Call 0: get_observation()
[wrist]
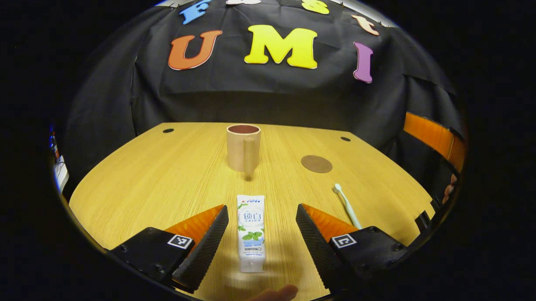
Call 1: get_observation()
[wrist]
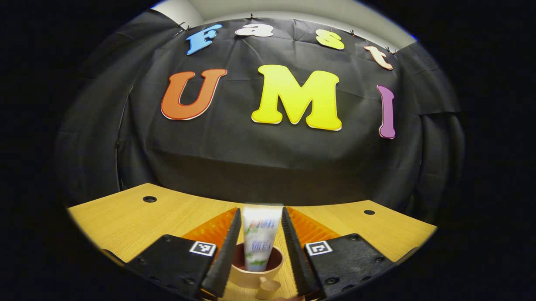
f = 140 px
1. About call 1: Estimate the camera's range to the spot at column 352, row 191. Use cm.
52.0 centimetres.
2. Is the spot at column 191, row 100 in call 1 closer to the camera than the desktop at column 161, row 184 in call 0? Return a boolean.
False
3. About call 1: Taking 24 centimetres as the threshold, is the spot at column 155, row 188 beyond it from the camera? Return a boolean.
True
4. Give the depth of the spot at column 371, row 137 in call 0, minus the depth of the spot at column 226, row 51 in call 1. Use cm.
14.0 centimetres.
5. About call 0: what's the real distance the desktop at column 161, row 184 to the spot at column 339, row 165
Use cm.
46.8 centimetres.
